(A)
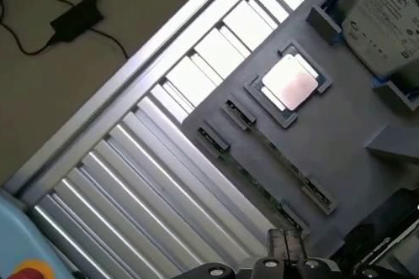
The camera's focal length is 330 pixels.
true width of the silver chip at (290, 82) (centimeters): 4
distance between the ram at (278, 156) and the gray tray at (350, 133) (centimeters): 7
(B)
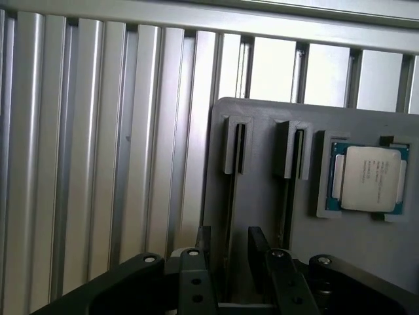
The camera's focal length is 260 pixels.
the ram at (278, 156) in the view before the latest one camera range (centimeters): 32
